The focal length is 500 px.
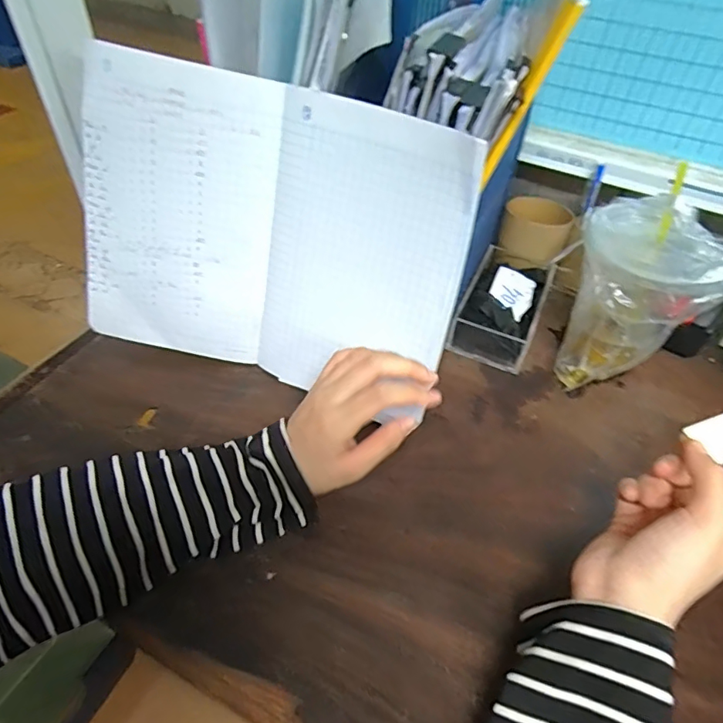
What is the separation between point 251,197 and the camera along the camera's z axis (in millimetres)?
416

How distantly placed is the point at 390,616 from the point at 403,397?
0.155 metres

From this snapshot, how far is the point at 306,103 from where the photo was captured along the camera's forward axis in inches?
14.55

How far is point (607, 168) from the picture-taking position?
1.733 ft

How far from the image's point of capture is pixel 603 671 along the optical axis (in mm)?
261

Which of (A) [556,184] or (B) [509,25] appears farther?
(A) [556,184]

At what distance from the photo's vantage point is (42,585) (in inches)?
13.21

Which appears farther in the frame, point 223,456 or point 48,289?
point 48,289

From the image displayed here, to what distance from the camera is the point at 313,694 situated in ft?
1.039

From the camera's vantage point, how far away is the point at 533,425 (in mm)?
467

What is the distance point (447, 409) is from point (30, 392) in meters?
0.385

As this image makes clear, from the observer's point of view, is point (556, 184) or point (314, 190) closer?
point (314, 190)

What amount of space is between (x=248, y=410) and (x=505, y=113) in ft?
1.050

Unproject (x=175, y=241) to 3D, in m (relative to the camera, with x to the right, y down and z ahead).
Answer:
(-0.161, -0.105, 0.432)

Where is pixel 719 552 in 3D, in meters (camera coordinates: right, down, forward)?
(0.201, 0.107, 0.280)

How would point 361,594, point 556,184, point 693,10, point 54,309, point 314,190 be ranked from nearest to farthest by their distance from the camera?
point 361,594
point 314,190
point 693,10
point 556,184
point 54,309

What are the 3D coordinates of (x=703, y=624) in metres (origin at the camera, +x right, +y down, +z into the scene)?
(0.239, 0.184, 0.349)

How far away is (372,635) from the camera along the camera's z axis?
13.41 inches

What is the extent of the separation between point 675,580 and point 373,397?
0.640 ft

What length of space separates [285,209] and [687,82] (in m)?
0.411

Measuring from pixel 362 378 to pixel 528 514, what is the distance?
189mm

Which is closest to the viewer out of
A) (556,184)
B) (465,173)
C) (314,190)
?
(465,173)

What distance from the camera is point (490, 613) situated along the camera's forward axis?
13.90 inches
